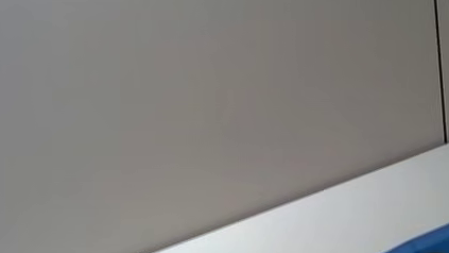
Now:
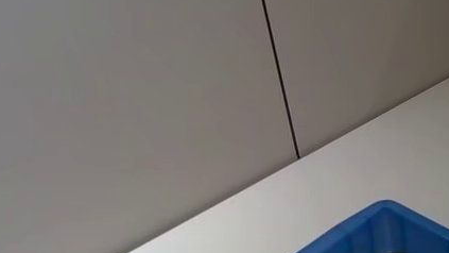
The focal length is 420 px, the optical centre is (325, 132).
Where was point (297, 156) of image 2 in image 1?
[444, 141]
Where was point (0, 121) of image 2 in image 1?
[218, 82]
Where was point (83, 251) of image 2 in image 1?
[260, 193]
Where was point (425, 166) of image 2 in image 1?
out of view
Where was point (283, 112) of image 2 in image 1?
[439, 96]
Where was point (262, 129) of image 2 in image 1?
[417, 110]
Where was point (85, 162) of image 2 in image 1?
[271, 121]
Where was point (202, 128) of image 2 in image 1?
[364, 103]
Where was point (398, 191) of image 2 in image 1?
out of view
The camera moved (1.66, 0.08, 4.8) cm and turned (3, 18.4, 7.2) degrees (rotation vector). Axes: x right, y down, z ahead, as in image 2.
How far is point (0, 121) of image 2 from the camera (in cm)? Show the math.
Match in image 1: (218, 82)
Lens distortion: too large to triangulate
Depth ≈ 35.5 cm
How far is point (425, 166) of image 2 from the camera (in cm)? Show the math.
Match in image 1: out of view, so can't triangulate
Depth ≈ 51.4 cm
